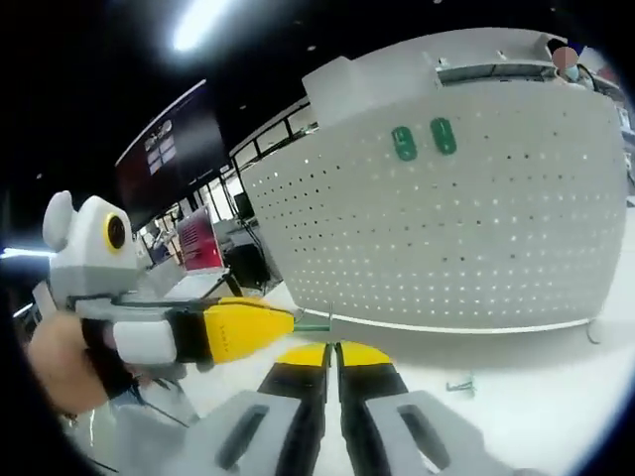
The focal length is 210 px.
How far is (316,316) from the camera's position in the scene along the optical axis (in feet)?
1.618

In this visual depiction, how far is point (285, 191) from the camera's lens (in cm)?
37.1

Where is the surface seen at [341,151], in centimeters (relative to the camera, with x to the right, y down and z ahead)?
(1.6, -13.1, 27.7)

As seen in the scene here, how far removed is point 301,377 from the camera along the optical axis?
0.220ft

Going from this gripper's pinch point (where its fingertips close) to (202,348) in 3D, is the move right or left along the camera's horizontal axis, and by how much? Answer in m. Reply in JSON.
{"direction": "left", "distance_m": 0.072}

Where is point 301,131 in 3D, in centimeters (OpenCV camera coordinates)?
(-56.6, -218.1, 363.9)

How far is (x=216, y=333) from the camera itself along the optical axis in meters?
0.083

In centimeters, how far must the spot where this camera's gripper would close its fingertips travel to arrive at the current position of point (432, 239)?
19.8

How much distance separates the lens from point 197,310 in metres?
0.083

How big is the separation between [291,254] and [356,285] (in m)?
0.157

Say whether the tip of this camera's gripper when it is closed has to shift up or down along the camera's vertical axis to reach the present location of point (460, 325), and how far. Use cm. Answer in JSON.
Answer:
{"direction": "down", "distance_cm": 8.7}

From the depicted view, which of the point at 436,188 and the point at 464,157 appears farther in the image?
the point at 436,188

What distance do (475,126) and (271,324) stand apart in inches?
10.70

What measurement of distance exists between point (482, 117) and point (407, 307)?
0.317 meters

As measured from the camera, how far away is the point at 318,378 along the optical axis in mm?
68

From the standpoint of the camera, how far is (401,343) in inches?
13.17

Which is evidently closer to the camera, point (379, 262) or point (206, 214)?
point (379, 262)

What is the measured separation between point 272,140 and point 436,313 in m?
4.649

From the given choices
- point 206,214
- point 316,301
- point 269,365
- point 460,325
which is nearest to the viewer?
point 460,325

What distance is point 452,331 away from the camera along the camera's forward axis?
12.05 inches

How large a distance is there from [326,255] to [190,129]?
1.955 ft

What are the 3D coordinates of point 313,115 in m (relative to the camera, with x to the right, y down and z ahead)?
(-0.321, -2.382, 3.375)

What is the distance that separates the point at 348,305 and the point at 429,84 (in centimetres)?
272.4

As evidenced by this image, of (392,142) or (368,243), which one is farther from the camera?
(368,243)

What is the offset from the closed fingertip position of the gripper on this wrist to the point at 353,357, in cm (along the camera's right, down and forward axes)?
(0.0, -0.2, -4.0)

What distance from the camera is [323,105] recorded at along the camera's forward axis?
98.23 inches

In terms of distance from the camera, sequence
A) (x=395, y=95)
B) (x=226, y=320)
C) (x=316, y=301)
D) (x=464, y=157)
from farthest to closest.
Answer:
(x=395, y=95) > (x=316, y=301) > (x=464, y=157) > (x=226, y=320)
